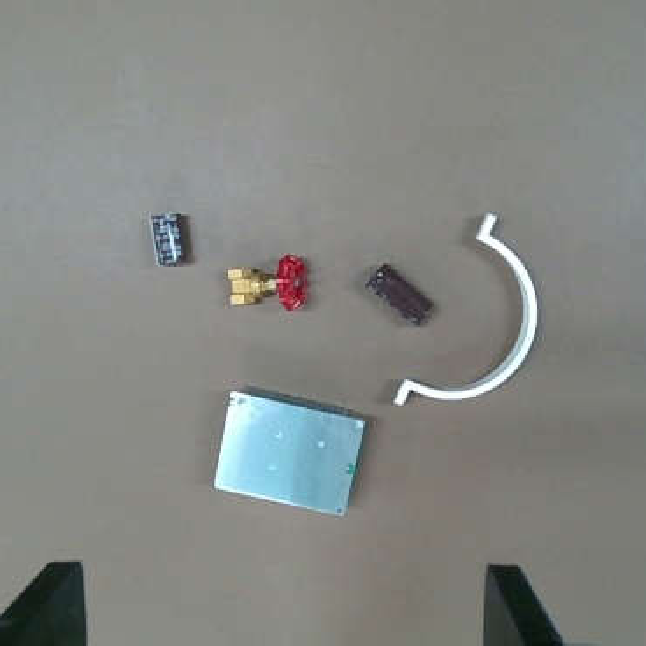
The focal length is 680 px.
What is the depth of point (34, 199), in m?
0.670
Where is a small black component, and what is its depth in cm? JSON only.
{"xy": [388, 285], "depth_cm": 64.2}
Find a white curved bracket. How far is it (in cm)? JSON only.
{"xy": [529, 318], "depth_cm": 63.9}
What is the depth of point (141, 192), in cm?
66.3
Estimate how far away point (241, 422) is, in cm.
65.5
